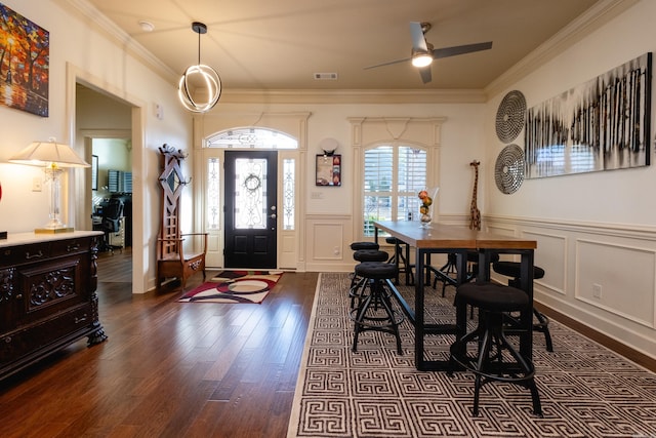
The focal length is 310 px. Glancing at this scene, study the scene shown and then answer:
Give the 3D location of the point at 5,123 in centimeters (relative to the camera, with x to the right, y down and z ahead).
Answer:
(-237, -70, 228)

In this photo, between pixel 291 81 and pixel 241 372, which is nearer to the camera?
pixel 241 372

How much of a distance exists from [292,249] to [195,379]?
11.1 feet

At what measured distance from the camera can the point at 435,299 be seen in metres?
3.78

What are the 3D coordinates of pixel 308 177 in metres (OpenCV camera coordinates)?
(-0.34, -0.70, 5.32)

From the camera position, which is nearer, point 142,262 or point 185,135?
point 142,262

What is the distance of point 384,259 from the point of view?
132 inches

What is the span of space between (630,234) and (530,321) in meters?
1.45

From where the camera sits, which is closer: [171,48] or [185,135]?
[171,48]

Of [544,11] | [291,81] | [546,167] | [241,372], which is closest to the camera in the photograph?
[241,372]

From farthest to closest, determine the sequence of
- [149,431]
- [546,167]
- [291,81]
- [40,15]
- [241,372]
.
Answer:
[291,81] → [546,167] → [40,15] → [241,372] → [149,431]

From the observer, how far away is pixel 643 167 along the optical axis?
8.28ft

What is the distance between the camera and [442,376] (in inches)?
82.5

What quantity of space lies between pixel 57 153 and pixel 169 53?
2341mm

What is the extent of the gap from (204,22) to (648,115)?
412cm

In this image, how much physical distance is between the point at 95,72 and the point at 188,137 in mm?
2025

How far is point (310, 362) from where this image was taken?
7.44 ft

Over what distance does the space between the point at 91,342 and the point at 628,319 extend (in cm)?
448

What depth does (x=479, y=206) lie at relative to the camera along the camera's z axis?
5.28m

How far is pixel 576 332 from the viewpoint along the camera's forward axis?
2.85 meters

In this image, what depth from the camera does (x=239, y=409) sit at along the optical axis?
174 centimetres

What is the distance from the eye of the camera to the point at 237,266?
5375 mm

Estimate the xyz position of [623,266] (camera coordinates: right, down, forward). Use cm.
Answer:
(255, 41, 267)
